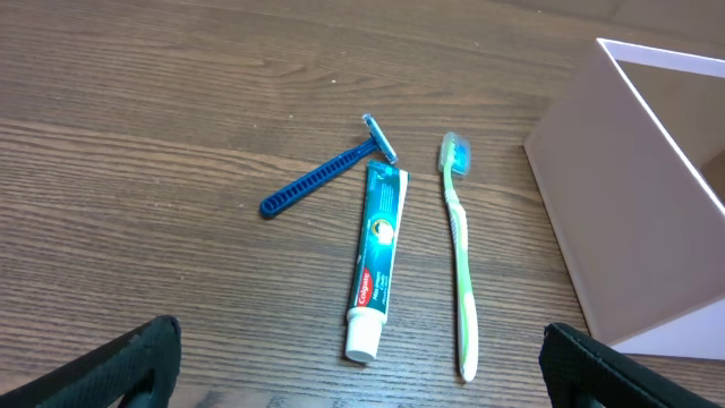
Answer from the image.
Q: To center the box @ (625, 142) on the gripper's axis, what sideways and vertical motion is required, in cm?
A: 15.9 to the right and 1.0 up
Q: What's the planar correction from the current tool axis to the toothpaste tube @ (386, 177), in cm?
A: 1.6 to the right and 2.7 down
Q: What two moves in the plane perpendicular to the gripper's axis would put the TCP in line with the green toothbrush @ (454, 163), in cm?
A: 7.3 to the right and 2.8 down
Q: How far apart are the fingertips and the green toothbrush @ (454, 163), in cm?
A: 22.7
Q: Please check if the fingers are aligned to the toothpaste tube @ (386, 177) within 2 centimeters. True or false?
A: false
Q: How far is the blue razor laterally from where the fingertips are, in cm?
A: 3.9 to the left
